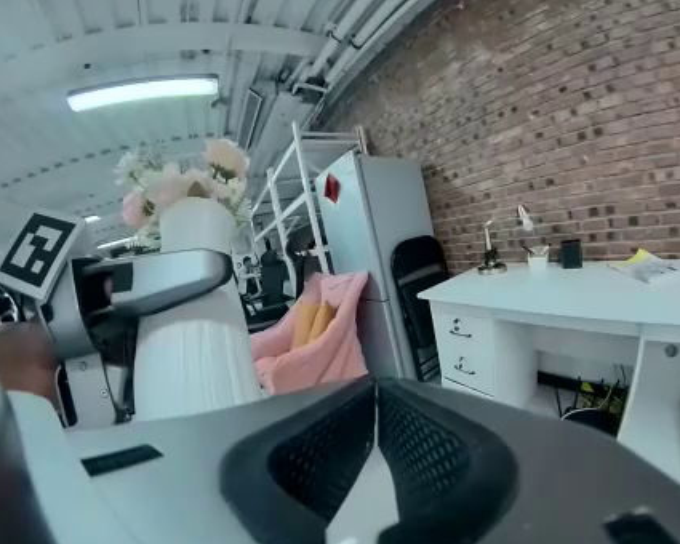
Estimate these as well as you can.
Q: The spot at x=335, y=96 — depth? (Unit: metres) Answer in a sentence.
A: The spot at x=335, y=96 appears at a camera distance of 2.20 meters.
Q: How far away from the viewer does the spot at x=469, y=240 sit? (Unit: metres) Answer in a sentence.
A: The distance from the camera to the spot at x=469, y=240 is 1.36 meters.
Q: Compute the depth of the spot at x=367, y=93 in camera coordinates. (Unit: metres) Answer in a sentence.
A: The camera's distance to the spot at x=367, y=93 comes out to 1.78 meters.
